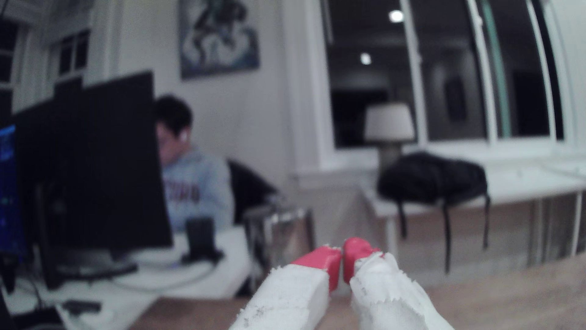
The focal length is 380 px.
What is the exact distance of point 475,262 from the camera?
1923 millimetres

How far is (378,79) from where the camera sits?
2001mm

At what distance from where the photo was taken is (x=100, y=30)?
2066 mm

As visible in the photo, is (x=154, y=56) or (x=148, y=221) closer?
(x=148, y=221)

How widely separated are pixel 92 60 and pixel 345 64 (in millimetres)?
1713

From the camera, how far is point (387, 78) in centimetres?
199.6

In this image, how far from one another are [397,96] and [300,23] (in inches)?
26.39

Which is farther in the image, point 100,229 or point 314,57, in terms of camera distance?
point 314,57

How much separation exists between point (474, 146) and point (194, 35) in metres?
1.768

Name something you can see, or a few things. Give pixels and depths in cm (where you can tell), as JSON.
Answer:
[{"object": "seated person", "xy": [190, 168]}, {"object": "dark monitor", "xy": [95, 165], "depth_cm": 67.8}]

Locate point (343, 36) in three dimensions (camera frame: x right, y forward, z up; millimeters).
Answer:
(201, 1989, 762)

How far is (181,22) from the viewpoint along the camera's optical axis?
6.625 feet

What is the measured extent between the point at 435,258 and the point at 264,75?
136.7 cm

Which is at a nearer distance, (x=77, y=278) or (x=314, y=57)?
(x=77, y=278)

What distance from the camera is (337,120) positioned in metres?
2.048

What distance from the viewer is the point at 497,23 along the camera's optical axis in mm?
1888

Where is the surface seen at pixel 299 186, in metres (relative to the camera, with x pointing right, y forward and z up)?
(-0.044, 1.998, -0.073)

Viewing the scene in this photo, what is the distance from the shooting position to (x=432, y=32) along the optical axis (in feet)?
6.377
